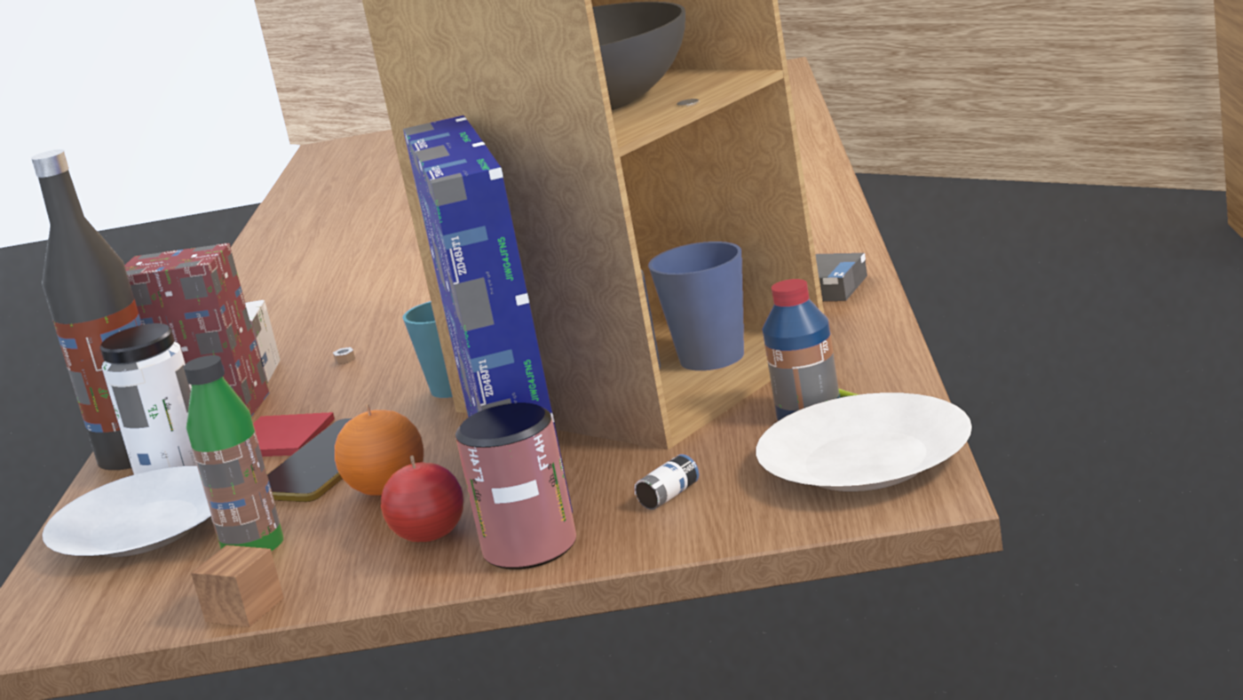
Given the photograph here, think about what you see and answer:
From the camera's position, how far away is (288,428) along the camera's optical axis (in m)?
1.740

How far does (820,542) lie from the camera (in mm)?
1352

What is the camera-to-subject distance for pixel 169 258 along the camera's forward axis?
70.56 inches

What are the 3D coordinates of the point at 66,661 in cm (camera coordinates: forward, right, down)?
(139.1, -42.1, 23.6)

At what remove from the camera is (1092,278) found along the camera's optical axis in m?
4.238

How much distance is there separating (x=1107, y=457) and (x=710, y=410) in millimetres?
1967

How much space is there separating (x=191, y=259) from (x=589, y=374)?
0.445 m

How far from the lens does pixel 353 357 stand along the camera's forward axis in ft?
6.269

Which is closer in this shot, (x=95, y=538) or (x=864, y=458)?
(x=864, y=458)

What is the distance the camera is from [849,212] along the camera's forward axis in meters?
2.076

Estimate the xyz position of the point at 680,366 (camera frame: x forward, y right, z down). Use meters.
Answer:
(1.710, 0.055, 0.015)

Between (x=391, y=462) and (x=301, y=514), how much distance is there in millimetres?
98

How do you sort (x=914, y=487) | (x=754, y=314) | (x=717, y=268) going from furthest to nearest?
(x=754, y=314) → (x=717, y=268) → (x=914, y=487)

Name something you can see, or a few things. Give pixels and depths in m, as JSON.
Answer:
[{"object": "plate", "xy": [864, 441], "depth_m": 1.492}]

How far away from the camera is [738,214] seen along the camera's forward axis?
1720mm

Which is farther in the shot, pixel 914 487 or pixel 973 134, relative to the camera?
pixel 973 134

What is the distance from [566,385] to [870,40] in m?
3.740

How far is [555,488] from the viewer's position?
54.59 inches
